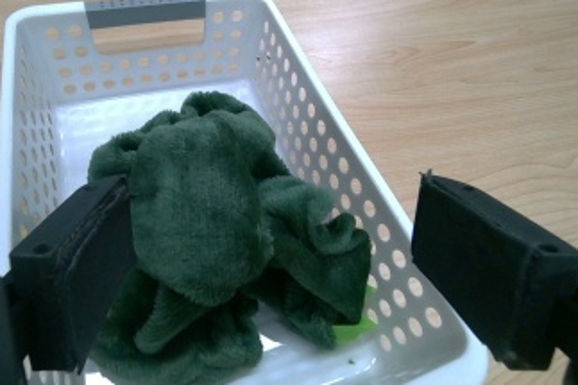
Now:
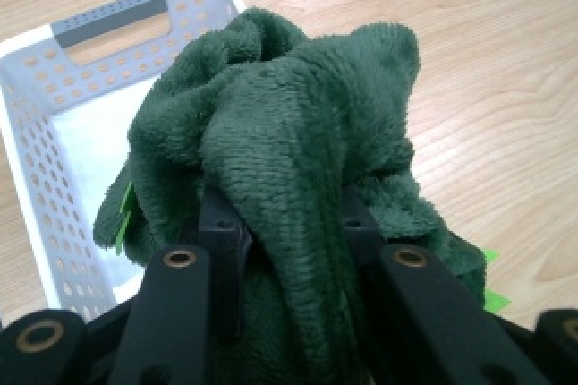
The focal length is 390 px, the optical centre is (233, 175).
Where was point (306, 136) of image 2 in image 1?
moved
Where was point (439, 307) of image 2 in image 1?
on the gripper
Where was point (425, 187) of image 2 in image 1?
hidden
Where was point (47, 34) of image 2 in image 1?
[78, 8]
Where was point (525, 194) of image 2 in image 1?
hidden
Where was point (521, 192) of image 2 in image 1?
hidden
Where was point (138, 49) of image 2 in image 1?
[166, 52]
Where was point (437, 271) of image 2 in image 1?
on the gripper
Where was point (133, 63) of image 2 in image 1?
[156, 67]
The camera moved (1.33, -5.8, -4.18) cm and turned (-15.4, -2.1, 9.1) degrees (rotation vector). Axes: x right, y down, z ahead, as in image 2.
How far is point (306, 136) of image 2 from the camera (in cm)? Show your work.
Match in image 1: it moved, so can't triangulate
Depth: about 7.9 cm
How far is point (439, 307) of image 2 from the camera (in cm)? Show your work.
Match in image 1: it moves with the camera, so can't triangulate
Depth: about 5.8 cm
